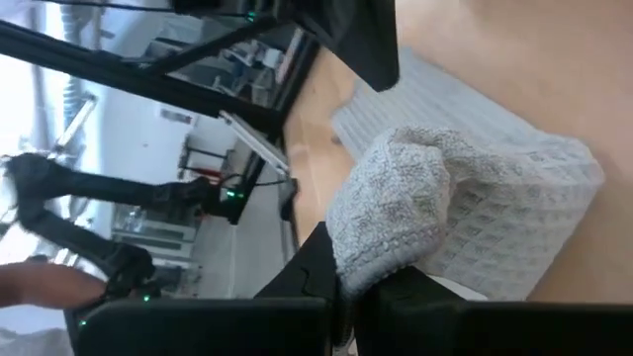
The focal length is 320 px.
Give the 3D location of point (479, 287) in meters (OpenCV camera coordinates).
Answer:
(0.066, 0.043, 0.127)

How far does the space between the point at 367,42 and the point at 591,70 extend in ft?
0.338

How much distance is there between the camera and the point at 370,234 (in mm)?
76

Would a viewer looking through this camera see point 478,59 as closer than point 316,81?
Yes

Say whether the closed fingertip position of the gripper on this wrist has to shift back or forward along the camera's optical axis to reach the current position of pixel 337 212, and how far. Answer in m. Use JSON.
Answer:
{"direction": "back", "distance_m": 0.022}

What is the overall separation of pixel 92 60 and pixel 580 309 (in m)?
0.580

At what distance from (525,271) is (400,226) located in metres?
0.083

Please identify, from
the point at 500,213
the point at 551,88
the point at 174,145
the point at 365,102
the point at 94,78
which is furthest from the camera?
the point at 174,145

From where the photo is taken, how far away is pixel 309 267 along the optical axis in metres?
0.071

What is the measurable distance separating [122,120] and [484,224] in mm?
4767

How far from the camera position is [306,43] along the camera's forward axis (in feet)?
1.639

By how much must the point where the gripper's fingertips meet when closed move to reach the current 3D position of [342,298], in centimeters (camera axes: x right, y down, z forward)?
(-0.4, 0.9, -3.4)

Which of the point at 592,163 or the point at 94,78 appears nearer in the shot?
the point at 592,163

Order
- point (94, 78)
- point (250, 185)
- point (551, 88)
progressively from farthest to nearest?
point (250, 185) → point (94, 78) → point (551, 88)

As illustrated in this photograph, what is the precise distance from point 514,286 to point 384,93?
0.688 feet

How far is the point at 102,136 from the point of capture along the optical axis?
4.082 meters

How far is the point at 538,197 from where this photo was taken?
115 mm

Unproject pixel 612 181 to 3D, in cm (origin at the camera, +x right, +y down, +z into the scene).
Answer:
(12.0, 0.1, 12.7)

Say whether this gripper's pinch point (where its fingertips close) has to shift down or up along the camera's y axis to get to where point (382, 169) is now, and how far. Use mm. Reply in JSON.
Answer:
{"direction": "up", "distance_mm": 21}

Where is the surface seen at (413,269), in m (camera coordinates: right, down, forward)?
(0.022, 0.020, 0.072)

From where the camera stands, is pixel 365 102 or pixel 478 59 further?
pixel 365 102

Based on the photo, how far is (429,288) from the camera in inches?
2.51

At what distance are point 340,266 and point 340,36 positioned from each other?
0.135 meters

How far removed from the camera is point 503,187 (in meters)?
0.114

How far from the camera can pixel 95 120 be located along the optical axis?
397.2 cm

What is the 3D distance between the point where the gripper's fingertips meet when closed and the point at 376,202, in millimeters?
32

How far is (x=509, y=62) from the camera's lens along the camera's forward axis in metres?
0.182
